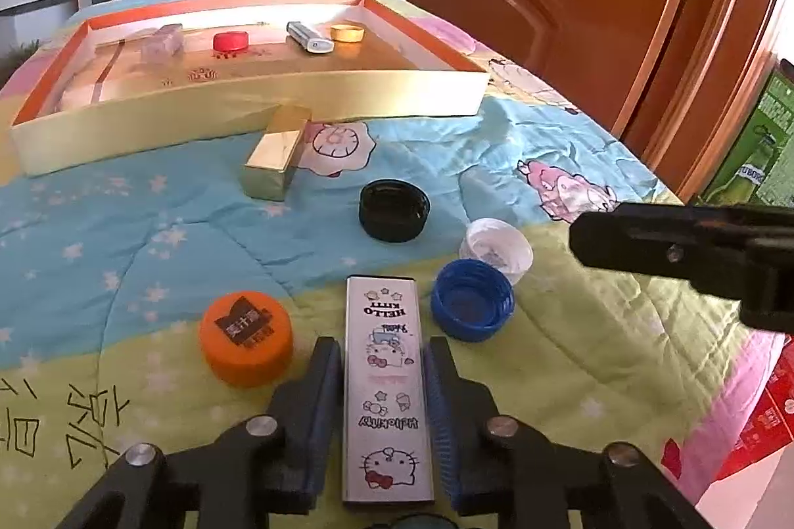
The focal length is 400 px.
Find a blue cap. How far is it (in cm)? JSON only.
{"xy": [472, 300], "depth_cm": 15.0}
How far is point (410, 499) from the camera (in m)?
0.093
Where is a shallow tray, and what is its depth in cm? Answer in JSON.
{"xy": [231, 108], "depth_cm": 19.6}
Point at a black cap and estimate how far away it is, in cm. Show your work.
Position in the image: (393, 210)
Edges: (358, 211), (430, 211)
Apparent span = 430 − 358 = 72 px
Real span ≈ 3.1 cm
Distance = focal length × real span ÷ apparent span = 400 × 3.1 ÷ 72 = 17.2 cm
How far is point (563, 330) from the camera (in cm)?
15.2
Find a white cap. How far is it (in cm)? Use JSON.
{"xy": [497, 244], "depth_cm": 16.4}
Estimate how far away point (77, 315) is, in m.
0.115
